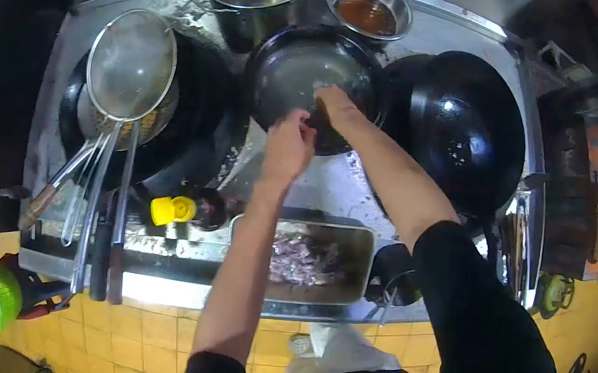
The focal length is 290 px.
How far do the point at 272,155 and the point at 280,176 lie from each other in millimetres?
36

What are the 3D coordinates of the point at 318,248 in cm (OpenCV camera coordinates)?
(4.2, 12.8, 59.6)

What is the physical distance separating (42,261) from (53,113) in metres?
0.42

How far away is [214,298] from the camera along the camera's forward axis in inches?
12.87

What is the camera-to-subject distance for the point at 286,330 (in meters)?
1.20

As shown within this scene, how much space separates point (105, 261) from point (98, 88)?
1.228 feet

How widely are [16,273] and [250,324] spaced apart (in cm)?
112.1

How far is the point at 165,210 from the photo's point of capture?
11.70 inches

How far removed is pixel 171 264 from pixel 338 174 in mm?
432

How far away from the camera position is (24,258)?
50.6 centimetres

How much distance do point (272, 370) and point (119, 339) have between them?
83.4 cm

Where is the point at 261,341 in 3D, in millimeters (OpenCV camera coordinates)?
(-157, 736, 1227)

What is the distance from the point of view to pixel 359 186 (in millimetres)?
631

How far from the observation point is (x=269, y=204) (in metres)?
0.38

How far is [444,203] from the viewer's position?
326 millimetres

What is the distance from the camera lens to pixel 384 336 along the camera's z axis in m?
1.27

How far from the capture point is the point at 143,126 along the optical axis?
56.3 centimetres

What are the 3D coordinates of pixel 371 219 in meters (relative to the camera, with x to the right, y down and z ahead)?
(0.161, 0.071, 0.626)
